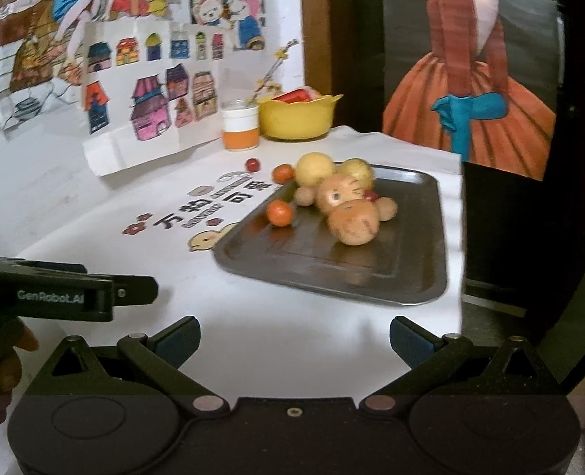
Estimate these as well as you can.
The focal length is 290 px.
Can you see the metal tray? Reply YES or NO.
Answer:
YES
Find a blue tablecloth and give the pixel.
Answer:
I don't see any blue tablecloth in this image.
